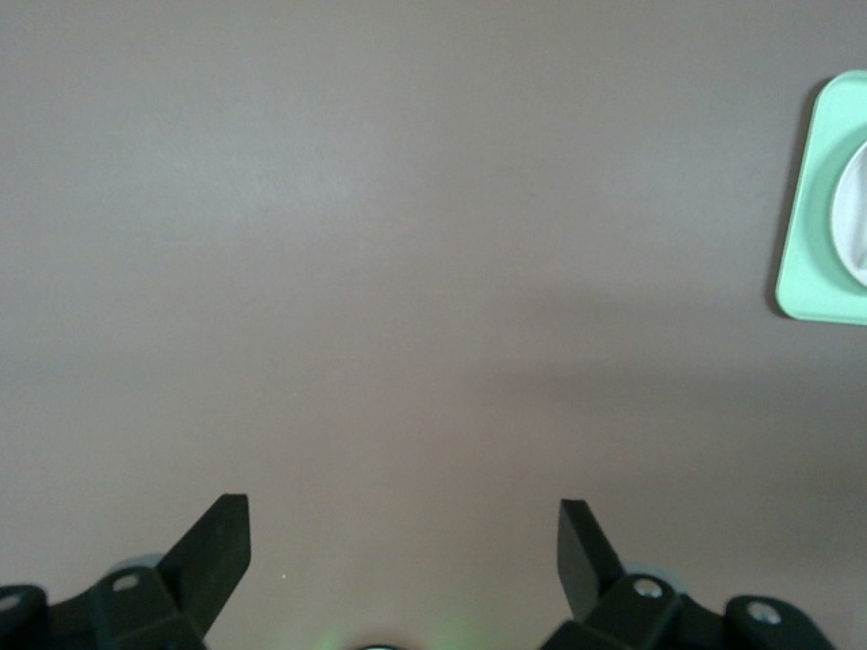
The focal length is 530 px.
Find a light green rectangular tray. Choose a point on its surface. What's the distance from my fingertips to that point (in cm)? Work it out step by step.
Where the fingertips would meet: pixel (404, 529), depth ~ 16.4 cm
Light green rectangular tray: pixel (817, 290), depth ~ 59.7 cm
Ahead = object depth - fingertip depth = 59.7 - 16.4 = 43.3 cm
Right of the fingertips ~ 44.6 cm
Down from the fingertips ~ -10.9 cm
Straight-line distance = sqrt(ahead**2 + right**2 + down**2) = sqrt(43.3**2 + 44.6**2 + (-10.9)**2) = 63.1 cm
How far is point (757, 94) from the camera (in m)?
0.57
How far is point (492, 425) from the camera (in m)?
0.63
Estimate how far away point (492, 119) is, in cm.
57.1
